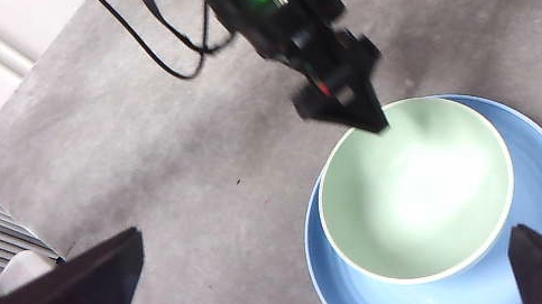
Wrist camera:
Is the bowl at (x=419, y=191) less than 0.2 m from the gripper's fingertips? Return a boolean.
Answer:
false
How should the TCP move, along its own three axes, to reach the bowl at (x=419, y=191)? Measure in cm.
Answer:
7.2 cm to the right, 12.3 cm down, 24.5 cm forward
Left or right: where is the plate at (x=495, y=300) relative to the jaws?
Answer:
right
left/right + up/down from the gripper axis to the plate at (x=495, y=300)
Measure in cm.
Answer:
11.1 cm to the right, 16.0 cm down
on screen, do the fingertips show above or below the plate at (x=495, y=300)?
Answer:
above
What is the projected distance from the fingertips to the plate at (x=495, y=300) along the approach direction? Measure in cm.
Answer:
roughly 16.6 cm
